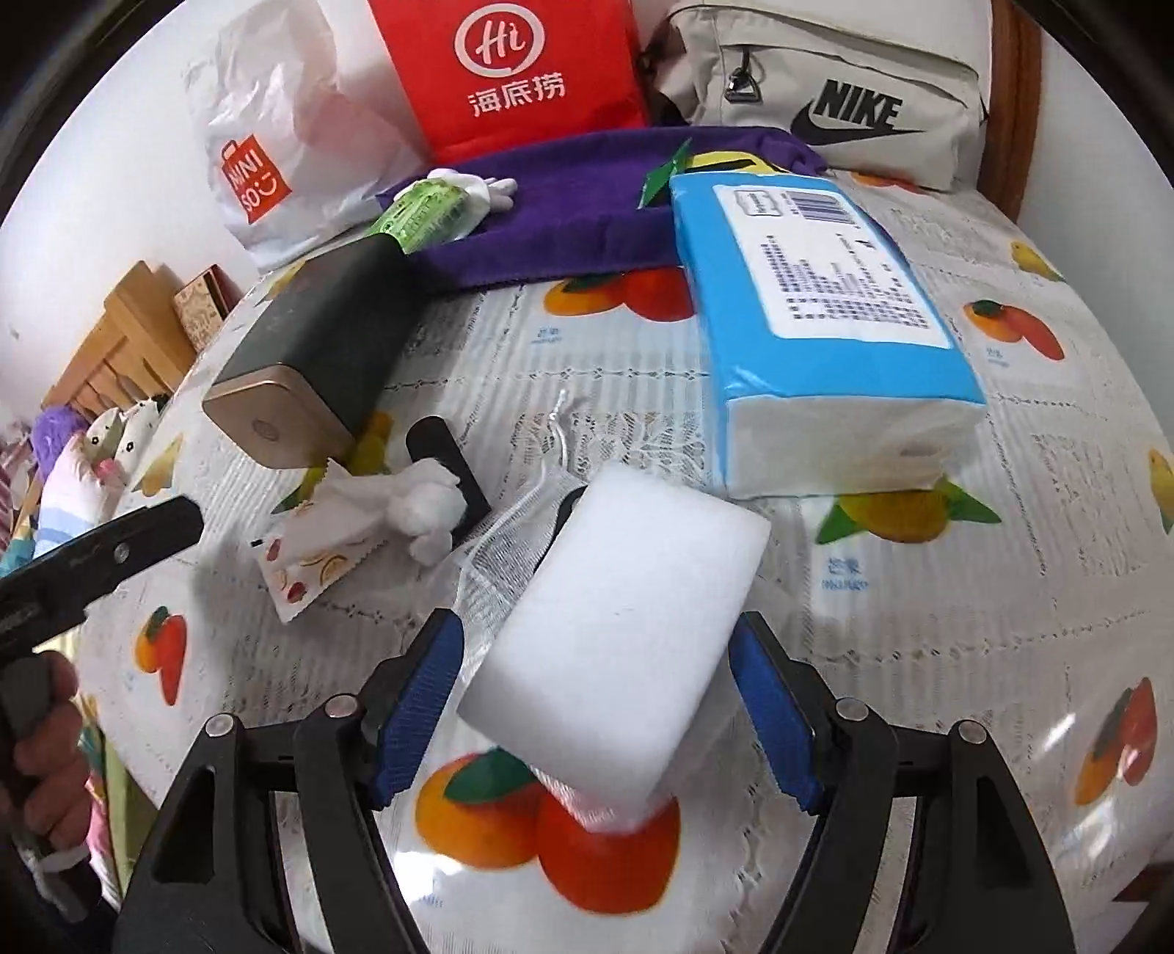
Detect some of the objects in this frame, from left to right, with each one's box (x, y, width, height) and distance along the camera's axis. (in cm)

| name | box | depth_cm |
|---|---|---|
| crumpled white tissue | [274, 459, 193, 110] | 14.4 |
| purple cloth | [412, 126, 414, 165] | 28.0 |
| blue tissue pack | [670, 172, 315, 327] | 10.6 |

